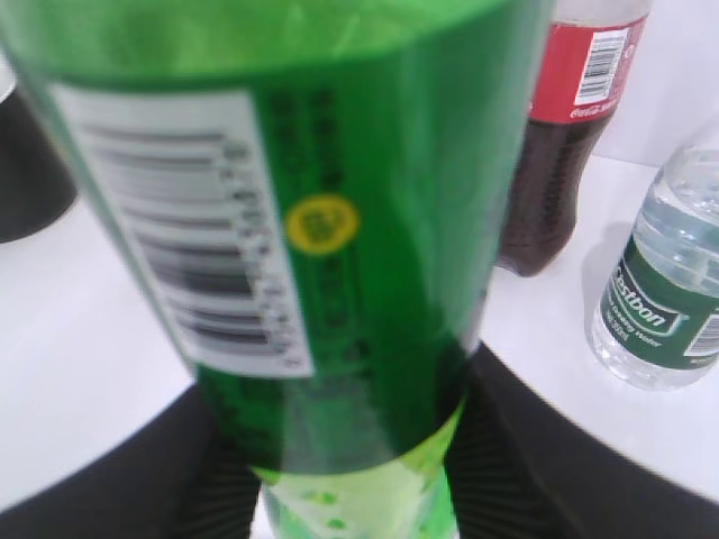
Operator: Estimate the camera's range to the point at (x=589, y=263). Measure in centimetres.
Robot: 30.7 centimetres
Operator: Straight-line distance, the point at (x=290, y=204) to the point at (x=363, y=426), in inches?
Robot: 1.5 inches
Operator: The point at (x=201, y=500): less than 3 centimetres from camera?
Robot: no
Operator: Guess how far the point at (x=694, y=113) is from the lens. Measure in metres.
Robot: 0.329 metres
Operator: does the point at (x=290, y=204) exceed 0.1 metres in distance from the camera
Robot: no
